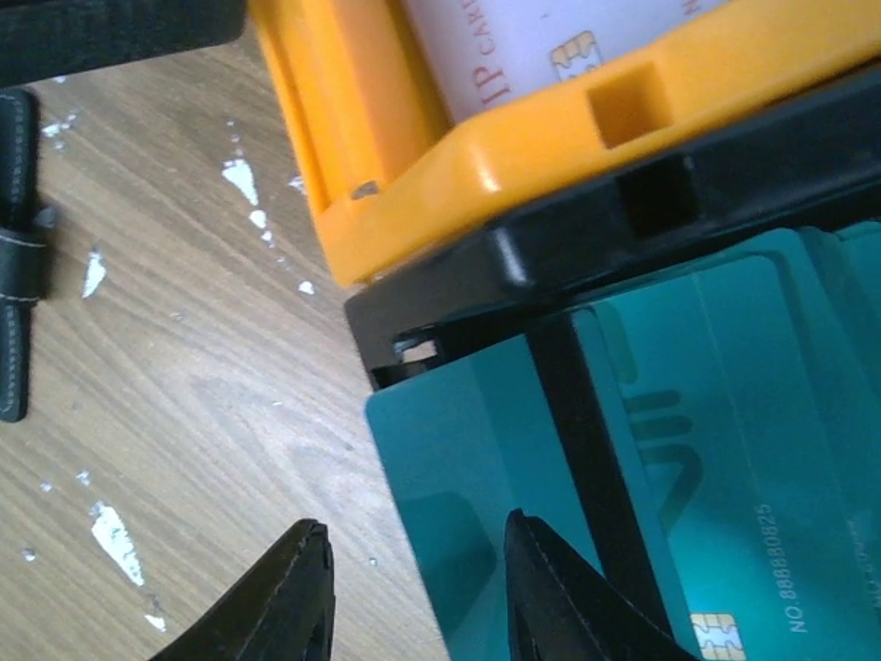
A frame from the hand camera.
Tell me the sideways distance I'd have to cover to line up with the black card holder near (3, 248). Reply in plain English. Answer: The sideways correction needed to align the end effector with the black card holder near (3, 248) is 119 mm left.
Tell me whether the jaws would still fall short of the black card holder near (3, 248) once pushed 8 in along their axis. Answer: nope
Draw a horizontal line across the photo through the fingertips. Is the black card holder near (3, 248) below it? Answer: Nope.
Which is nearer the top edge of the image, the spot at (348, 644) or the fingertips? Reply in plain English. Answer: The fingertips are nearer the top of the image than the spot at (348, 644).
